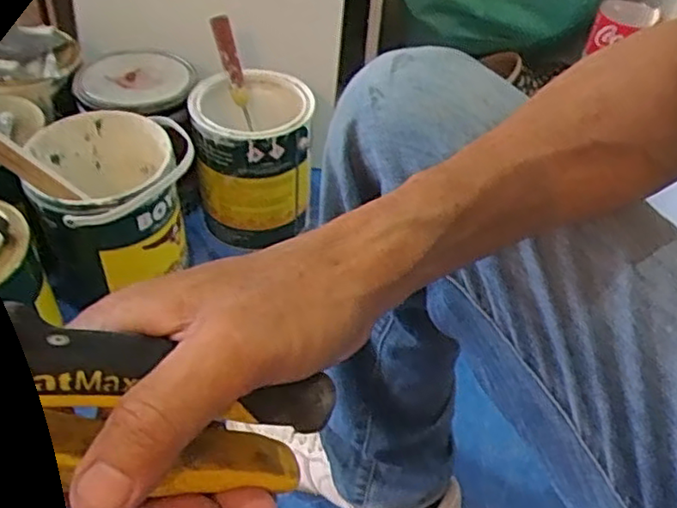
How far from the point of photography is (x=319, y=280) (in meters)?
0.211

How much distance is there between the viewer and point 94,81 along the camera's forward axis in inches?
36.10

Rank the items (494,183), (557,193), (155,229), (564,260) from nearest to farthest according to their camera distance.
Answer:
(494,183) → (557,193) → (564,260) → (155,229)

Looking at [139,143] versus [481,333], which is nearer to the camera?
[481,333]

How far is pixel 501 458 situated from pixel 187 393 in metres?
0.655

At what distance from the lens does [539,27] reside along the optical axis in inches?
44.56

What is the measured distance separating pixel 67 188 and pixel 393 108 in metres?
0.536

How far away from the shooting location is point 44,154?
2.731 feet

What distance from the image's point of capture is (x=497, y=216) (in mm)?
271

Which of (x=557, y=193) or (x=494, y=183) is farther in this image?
(x=557, y=193)

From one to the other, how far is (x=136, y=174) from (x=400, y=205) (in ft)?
2.476

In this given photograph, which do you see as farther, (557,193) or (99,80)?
(99,80)

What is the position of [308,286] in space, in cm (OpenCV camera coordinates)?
(-1.0, 1.0, 20.8)

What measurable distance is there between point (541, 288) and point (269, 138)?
0.548 meters

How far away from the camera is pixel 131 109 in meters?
0.873

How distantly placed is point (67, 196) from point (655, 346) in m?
0.642

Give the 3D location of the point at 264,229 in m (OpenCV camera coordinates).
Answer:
(-0.108, -0.036, 0.956)

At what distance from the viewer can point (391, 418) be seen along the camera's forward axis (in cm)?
54.1

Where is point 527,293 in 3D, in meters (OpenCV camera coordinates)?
(0.104, 0.022, 0.360)

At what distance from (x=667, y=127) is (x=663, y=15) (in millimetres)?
868

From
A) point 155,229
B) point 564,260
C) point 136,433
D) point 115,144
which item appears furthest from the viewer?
point 115,144

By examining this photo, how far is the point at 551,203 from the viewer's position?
11.56 inches

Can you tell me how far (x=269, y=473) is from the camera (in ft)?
0.730
